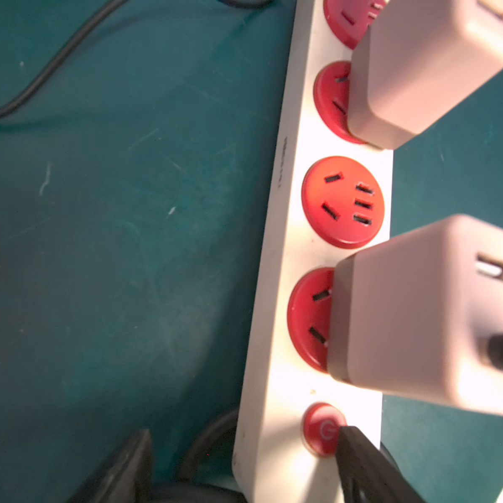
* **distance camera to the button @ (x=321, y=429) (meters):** 0.091
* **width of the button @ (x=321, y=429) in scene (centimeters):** 1.3
